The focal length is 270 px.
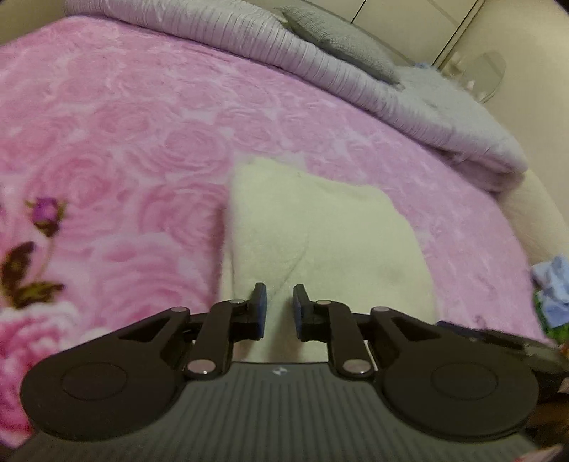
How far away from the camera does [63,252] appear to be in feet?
0.517

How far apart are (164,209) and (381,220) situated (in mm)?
214

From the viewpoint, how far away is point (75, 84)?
0.291 metres

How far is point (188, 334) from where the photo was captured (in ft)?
0.276

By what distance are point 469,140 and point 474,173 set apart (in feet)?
0.652

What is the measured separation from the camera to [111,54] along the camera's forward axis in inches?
15.48

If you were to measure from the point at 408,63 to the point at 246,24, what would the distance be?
6.015 feet

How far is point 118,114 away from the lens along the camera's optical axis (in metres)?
0.287

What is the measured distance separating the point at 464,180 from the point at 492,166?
18.8cm

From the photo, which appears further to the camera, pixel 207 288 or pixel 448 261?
pixel 448 261

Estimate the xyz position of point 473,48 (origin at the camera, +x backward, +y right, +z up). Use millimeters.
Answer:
(-1297, 1531, 1444)

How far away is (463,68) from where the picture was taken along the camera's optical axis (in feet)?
4.504

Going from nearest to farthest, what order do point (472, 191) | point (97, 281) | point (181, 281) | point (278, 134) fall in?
point (97, 281), point (181, 281), point (278, 134), point (472, 191)

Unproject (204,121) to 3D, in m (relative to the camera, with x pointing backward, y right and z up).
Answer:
(-0.356, -0.113, 0.159)

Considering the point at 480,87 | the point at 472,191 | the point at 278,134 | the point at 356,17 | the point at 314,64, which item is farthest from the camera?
the point at 356,17

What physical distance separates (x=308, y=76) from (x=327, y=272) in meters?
0.661

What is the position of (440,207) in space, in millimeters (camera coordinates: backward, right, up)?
(-555, 386, 52)

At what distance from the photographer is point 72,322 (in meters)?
0.133

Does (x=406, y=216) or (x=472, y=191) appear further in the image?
(x=472, y=191)

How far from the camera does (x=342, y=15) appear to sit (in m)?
1.494

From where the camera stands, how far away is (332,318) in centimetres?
8.5

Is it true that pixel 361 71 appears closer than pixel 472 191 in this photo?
Yes

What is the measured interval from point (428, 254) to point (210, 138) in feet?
1.262
